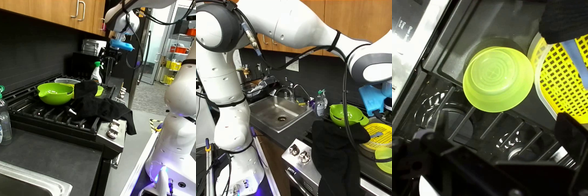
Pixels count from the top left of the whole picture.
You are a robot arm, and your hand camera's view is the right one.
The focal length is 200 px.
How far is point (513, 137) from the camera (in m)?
0.477
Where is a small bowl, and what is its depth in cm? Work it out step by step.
Position in the image: (497, 79)
Edge pixels: (463, 76), (533, 82)
Size in pixels = sqrt((533 - 463)^2 + (82 - 76)^2) = 70 px
Physical size ≈ 11.8 cm
Distance from the camera = focal length * physical size / size in pixels = 200 * 11.8 / 70 = 33.7 cm
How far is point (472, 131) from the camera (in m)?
0.468
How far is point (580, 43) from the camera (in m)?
0.336
